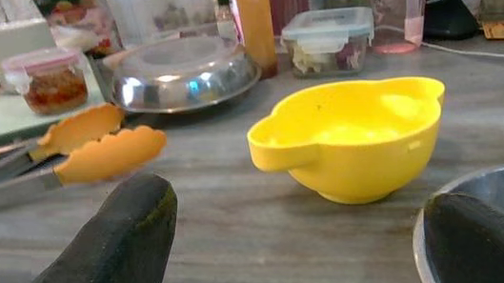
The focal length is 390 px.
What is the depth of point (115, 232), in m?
0.070
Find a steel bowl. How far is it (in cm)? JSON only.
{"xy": [178, 75], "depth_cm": 39.7}
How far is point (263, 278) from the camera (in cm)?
20.7
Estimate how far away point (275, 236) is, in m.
0.237
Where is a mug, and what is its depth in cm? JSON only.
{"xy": [26, 42], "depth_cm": 50.7}
